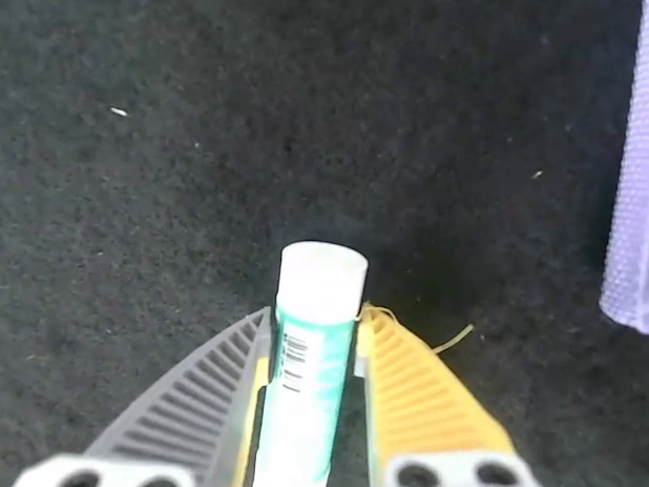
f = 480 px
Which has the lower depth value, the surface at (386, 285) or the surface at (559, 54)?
The surface at (559, 54).
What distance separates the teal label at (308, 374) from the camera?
About 12.2 cm.
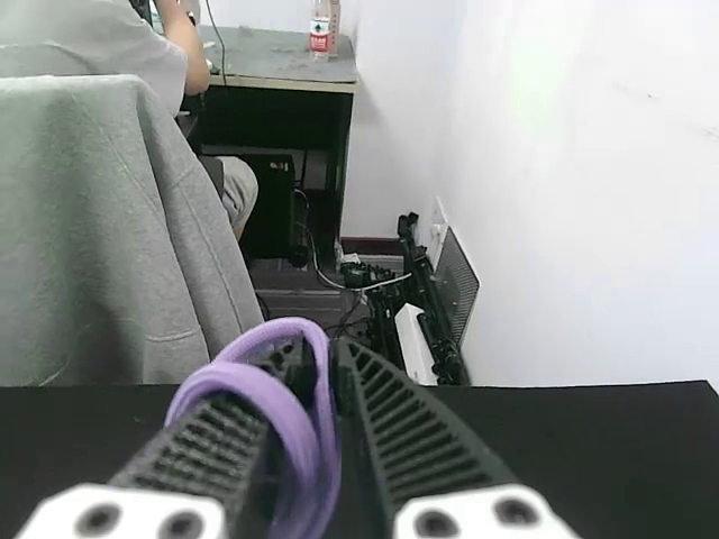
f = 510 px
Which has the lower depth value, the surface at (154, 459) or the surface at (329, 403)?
The surface at (154, 459).
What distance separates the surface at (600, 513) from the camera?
About 40.9 cm.
